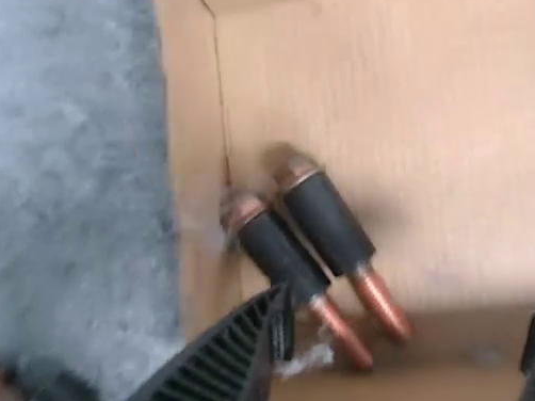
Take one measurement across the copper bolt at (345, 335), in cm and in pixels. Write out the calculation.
Real size ≈ 3.2 cm
Endpoints: (315, 297), (371, 368)
Apparent size = √((371 − 315)² + (368 − 297)²) = 90 px
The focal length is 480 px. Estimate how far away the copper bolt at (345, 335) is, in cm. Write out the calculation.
Distance = focal length × real size / apparent size = 480 × 3.2 / 90 = 17.1 cm
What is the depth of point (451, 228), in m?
0.172
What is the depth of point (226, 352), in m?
0.092
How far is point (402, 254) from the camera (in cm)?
17.4
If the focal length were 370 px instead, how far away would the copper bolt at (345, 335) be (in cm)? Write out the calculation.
Distance = focal length × real size / apparent size = 370 × 3.2 / 90 = 13.2 cm
